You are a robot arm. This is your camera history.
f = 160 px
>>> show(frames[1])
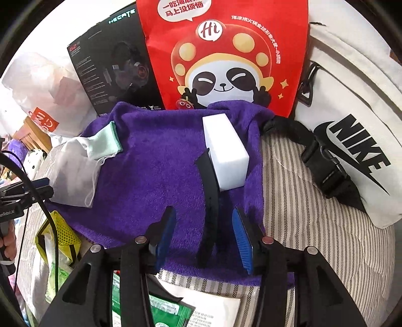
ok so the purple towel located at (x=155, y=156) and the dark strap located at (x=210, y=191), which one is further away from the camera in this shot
purple towel
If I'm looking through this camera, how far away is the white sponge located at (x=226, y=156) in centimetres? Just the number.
14.0
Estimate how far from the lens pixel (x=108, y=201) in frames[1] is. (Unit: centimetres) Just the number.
18.5
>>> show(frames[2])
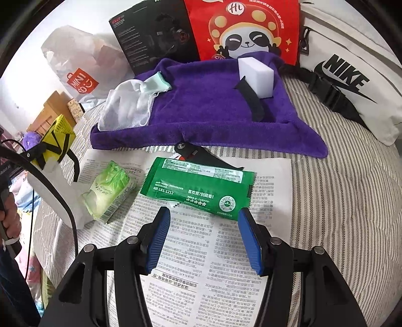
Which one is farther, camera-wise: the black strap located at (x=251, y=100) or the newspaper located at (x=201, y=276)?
black strap
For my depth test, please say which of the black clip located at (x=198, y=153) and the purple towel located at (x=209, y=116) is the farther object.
purple towel
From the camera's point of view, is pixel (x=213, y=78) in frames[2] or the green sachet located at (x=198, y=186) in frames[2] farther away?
pixel (x=213, y=78) in frames[2]
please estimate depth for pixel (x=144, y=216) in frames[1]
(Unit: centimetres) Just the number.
17.0
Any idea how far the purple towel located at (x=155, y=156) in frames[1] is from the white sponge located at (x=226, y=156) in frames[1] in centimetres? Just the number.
12.3
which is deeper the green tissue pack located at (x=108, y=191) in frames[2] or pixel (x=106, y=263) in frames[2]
green tissue pack located at (x=108, y=191) in frames[2]
